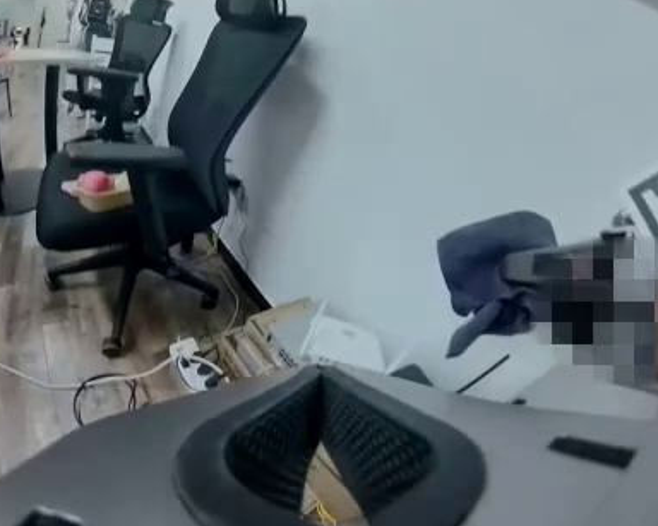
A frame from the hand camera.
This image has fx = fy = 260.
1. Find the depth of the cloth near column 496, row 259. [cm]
approximately 23.9 cm
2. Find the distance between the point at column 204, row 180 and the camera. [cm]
approximately 66.8 cm
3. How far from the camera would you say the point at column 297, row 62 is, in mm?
approximately 694 mm
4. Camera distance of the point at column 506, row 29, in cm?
approximately 34.4 cm
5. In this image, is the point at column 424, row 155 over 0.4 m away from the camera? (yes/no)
yes
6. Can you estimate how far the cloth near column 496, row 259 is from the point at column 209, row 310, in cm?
approximately 100.0 cm
